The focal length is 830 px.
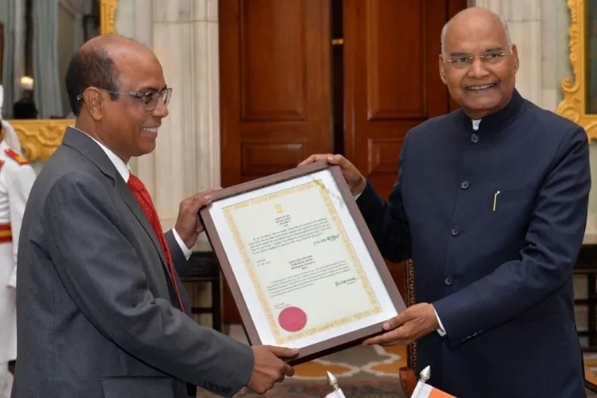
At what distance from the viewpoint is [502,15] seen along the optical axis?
5621mm

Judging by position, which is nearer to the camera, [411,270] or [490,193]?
[490,193]

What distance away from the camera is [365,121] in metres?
6.33

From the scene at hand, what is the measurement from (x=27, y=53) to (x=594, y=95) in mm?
3861

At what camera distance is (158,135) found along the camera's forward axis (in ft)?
18.0

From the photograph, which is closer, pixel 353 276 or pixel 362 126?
pixel 353 276

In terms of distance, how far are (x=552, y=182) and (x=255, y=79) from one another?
4358 millimetres

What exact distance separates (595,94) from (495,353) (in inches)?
156

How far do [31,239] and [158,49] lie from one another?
393cm

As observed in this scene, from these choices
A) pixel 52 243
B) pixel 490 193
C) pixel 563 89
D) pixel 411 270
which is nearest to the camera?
pixel 52 243

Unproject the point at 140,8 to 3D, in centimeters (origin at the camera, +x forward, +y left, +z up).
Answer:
(564, 107, 129)

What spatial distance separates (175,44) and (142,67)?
3732 millimetres

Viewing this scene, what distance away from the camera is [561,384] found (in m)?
2.18

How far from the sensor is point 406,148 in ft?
8.34

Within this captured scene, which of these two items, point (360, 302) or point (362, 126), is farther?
point (362, 126)

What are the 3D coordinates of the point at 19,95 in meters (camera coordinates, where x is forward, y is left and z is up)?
(5.69, 1.90, 0.71)

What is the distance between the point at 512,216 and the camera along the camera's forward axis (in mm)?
2186

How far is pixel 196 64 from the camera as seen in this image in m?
5.68

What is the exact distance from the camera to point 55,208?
1820 mm

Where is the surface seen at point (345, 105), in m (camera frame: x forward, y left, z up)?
(6.32, -0.36, 0.71)

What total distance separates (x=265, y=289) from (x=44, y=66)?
12.9 feet

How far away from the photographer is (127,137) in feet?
6.73

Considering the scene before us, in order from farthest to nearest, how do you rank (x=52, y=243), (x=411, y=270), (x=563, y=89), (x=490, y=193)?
(x=563, y=89) > (x=411, y=270) > (x=490, y=193) > (x=52, y=243)
